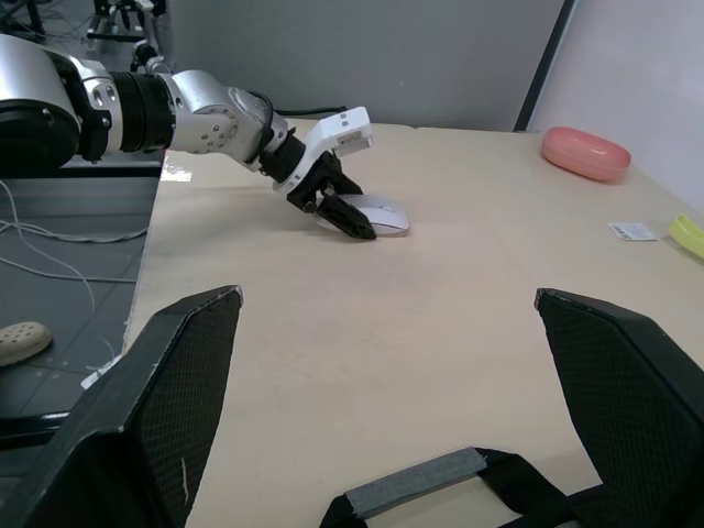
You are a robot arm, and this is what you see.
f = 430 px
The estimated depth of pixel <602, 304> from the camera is 8.6cm.
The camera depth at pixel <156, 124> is 33.5cm.
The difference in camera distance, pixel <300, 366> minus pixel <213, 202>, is -13.8cm.
